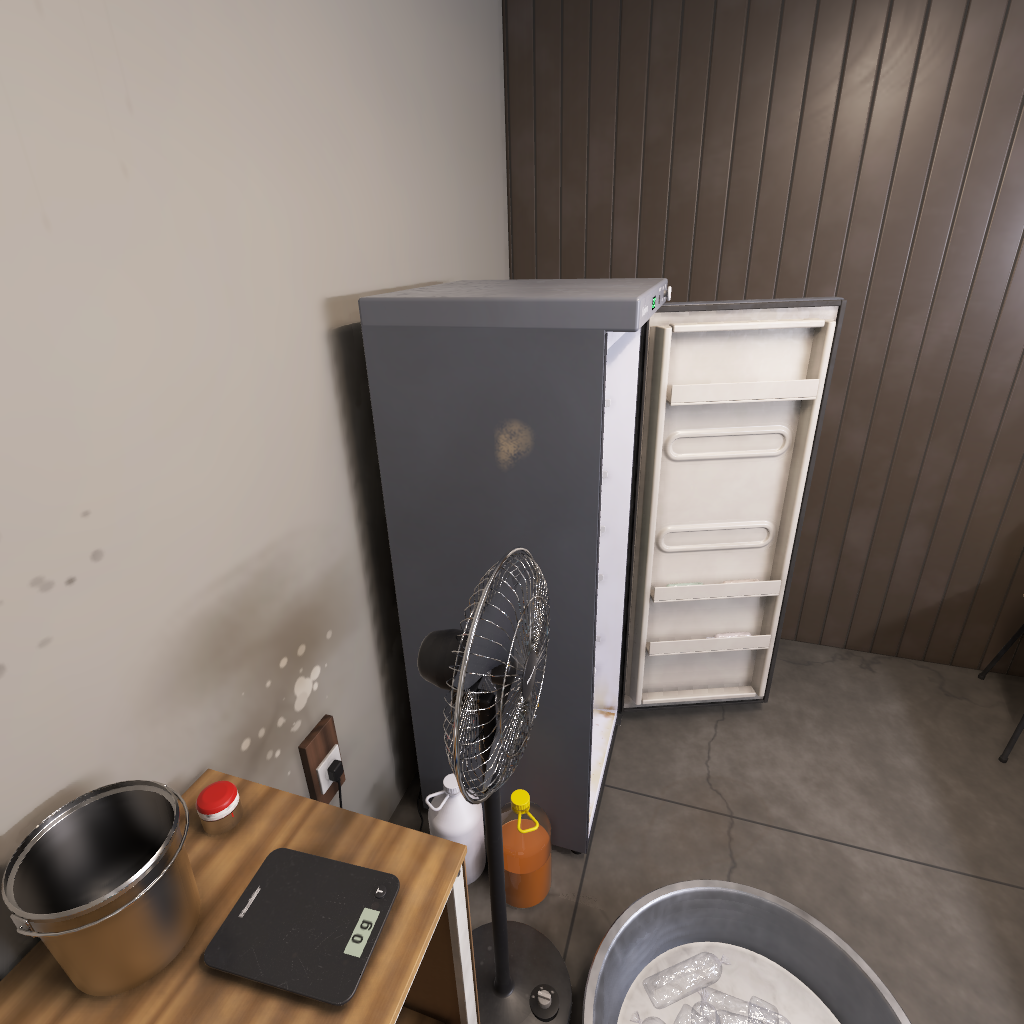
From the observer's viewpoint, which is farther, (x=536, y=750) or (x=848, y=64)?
(x=848, y=64)

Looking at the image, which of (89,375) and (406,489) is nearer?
(89,375)

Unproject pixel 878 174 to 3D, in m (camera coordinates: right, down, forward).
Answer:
(1.165, -1.073, 1.872)

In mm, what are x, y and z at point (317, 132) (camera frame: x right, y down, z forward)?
(-396, -773, 1200)

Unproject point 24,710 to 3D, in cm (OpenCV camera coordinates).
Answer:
(-64.5, 26.3, 78.0)

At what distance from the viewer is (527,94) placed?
208.9 cm

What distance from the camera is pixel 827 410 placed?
2.195 m

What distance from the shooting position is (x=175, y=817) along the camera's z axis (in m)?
0.775

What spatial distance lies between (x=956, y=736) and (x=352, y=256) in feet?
8.221

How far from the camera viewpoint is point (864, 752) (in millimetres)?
2045

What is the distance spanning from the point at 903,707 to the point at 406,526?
2.044 meters

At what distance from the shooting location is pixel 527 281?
1.548 metres

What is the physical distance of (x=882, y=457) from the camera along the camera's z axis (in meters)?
2.200

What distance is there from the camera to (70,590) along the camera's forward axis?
0.821 m

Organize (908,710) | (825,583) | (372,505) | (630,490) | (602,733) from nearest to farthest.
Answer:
(372,505) → (630,490) → (602,733) → (908,710) → (825,583)

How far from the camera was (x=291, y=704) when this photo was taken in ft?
4.335

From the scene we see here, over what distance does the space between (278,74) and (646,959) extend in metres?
2.094

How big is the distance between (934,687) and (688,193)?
2.105 meters

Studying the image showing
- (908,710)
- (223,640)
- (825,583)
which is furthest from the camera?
(825,583)

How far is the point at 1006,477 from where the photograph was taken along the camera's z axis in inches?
82.64

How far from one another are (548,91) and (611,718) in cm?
221.9

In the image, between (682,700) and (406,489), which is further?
(682,700)

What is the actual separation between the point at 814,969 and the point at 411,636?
49.32 inches
